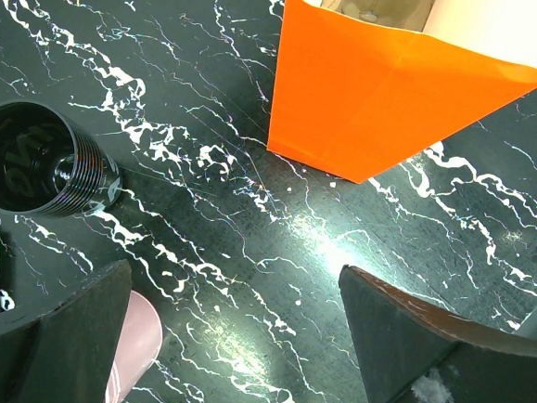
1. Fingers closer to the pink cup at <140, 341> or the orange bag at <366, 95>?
the orange bag
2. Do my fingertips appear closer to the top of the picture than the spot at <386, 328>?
yes
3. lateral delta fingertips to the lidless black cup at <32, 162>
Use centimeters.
19.7 cm to the left
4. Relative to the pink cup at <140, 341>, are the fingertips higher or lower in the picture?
higher
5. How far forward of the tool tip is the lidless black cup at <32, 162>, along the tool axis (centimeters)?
18.3 cm
